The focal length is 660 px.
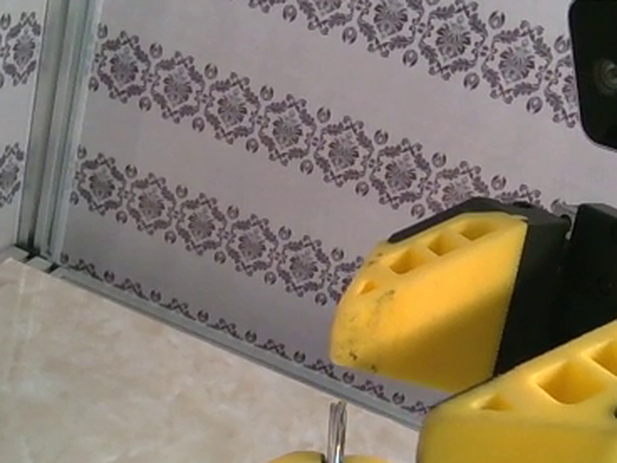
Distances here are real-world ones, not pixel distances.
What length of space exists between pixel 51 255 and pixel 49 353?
0.214 metres

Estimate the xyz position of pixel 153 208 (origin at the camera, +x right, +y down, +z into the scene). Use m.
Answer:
(-0.168, -0.024, 0.725)

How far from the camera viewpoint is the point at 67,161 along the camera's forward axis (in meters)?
0.721

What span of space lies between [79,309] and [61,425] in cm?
15.7

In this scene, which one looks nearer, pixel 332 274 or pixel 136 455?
pixel 136 455

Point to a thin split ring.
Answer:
(332, 440)

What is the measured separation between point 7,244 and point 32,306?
14.1cm

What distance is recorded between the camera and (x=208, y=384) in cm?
59.9

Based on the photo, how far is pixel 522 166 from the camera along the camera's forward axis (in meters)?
0.609

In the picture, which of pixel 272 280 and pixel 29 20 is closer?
pixel 29 20

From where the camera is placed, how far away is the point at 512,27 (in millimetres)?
571

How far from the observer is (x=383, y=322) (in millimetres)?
169

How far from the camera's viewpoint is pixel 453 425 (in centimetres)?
12.4

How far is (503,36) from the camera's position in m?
0.576

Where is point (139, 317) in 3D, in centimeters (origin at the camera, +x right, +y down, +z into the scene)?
(-16.6, 8.6, 65.5)

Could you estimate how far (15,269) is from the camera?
2.185 ft

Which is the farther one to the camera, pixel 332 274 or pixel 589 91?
pixel 332 274

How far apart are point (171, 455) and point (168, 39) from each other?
1.284 feet
